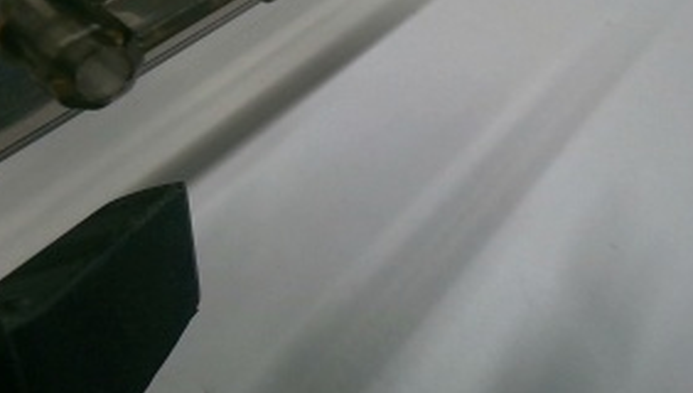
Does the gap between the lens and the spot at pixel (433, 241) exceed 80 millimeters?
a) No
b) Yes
b
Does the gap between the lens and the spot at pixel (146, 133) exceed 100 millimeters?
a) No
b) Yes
b
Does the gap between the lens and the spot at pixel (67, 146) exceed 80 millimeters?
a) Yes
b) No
a
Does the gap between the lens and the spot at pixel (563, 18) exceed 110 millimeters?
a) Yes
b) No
a
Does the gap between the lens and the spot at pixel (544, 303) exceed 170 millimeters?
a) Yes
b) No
b
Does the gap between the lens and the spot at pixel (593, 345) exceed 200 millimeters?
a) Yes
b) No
b
